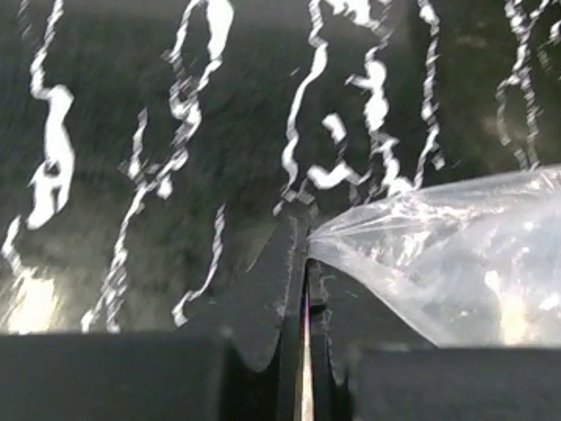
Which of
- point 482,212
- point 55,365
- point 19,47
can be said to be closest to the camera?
point 55,365

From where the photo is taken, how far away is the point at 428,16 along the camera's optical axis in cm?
26.2

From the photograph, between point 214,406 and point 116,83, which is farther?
point 116,83

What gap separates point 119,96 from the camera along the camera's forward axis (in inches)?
9.40

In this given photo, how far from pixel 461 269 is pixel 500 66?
93 mm

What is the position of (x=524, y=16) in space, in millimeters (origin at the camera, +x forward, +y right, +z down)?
(269, 113, -90)

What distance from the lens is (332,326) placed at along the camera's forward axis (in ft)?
0.284

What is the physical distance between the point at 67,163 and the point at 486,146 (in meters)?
0.174

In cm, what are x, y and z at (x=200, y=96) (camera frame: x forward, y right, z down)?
(24.4, -3.2, -4.6)

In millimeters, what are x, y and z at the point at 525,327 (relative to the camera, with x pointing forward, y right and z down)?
(258, 105, 50)

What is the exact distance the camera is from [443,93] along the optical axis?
260mm

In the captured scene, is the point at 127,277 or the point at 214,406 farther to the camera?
the point at 127,277

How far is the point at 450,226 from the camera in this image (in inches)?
10.14

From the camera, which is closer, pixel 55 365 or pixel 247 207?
pixel 55 365

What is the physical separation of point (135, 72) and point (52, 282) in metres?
0.085

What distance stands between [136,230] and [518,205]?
0.162 meters

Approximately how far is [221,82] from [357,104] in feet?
0.188

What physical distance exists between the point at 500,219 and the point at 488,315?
0.135 ft

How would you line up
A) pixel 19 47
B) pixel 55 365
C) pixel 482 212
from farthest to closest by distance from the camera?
pixel 482 212
pixel 19 47
pixel 55 365

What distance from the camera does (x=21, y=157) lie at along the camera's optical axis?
0.232 metres

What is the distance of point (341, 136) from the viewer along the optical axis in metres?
0.252

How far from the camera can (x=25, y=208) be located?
231 mm

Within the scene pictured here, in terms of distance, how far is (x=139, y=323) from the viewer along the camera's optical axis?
235mm
